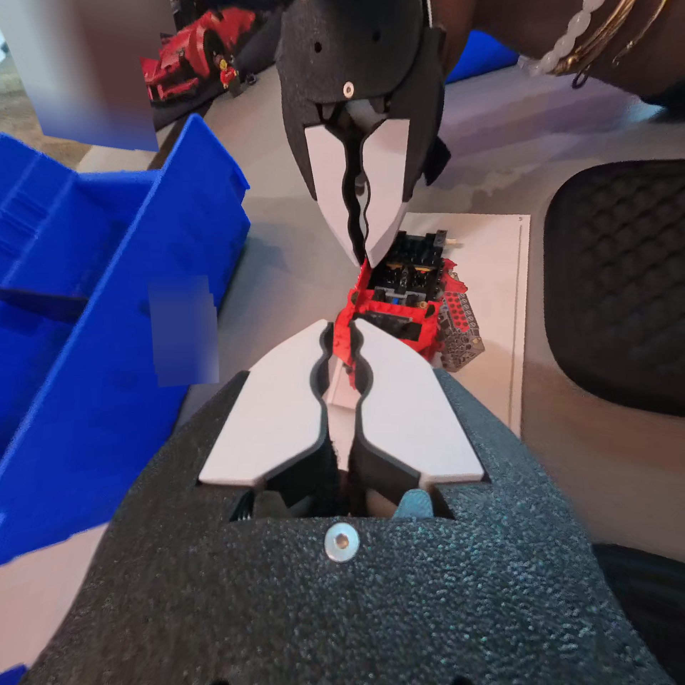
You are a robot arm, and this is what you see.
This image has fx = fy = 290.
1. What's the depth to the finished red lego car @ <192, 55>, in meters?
Approx. 0.371 meters
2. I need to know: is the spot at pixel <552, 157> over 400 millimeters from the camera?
No
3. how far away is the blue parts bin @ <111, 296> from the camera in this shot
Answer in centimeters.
Approx. 16.4 centimeters
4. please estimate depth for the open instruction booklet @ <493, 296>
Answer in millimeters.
Approx. 214 millimeters
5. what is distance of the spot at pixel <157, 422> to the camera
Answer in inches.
Approx. 8.5 inches
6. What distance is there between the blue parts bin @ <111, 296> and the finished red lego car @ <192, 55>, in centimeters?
Approx. 40.6 centimeters
